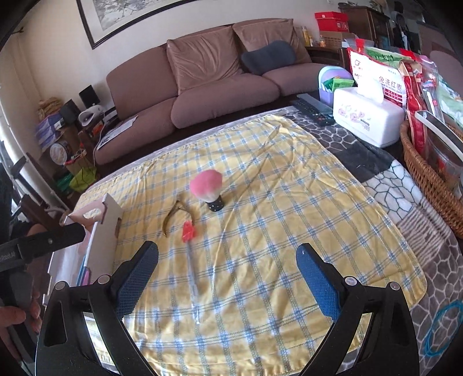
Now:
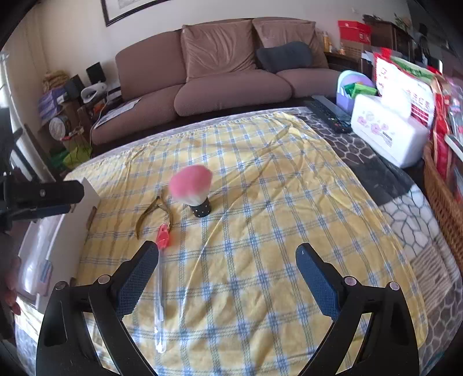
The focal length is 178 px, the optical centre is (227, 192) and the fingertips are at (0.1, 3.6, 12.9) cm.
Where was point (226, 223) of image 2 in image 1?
[238, 212]
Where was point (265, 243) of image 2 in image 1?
[270, 222]
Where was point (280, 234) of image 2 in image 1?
[281, 214]
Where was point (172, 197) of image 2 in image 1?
[190, 199]
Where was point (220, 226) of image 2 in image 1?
[234, 215]
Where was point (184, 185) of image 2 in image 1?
[202, 186]
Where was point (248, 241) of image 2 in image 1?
[256, 223]
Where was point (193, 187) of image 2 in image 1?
[209, 187]
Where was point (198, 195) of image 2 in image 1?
[214, 193]
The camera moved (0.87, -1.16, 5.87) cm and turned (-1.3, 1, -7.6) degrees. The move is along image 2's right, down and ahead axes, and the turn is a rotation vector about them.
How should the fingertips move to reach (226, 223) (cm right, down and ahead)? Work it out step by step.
In image 1: (238, 212)
Lens distortion: small
With the camera's turn undone = (238, 212) rotated by (1.3, -1, 7.6) degrees = (232, 209)
Parallax in y = 209 - 223 = -14 px
Pixels from centre = 209 - 192 = 17 px
Depth = (focal length * move down - pixels from centre * move ahead) / parallax = (178 * (-1.16) - 17 * 5.87) / (-14) = (-206.48 - 99.79) / (-14) = -306.27 / (-14) = 21.9 cm
Right of the camera = (x - centre x) * depth / focal length = (226 - 227) * 21.9 / 178 = -0.1 cm
Down from the camera = (y - centre y) * depth / focal length = (223 - 192) * 21.9 / 178 = 3.8 cm
Offset = (right, down, depth) - fingertips = (-0.1, 3.8, 21.9) - (0.1, 3.6, 12.9) = (-0.2, 0.2, 9.0) cm
Between the fingers? no
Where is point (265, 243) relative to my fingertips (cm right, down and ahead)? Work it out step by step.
In image 1: (270, 222)
Lens distortion: small
With the camera's turn undone = (270, 222) rotated by (1.3, -1, 7.6) degrees = (263, 223)
Parallax in y = 223 - 243 = -20 px
Pixels from centre = 223 - 192 = 31 px
Depth = (focal length * move down - pixels from centre * move ahead) / parallax = (178 * (-1.16) - 31 * 5.87) / (-20) = (-206.48 - 181.97) / (-20) = -388.45 / (-20) = 19.4 cm
Right of the camera ~ 4.3 cm
Down from the camera ~ 5.8 cm
Offset = (right, down, depth) - fingertips = (4.3, 5.8, 19.4) - (0.1, 3.6, 12.9) = (4.2, 2.2, 6.5) cm
Between the fingers? no
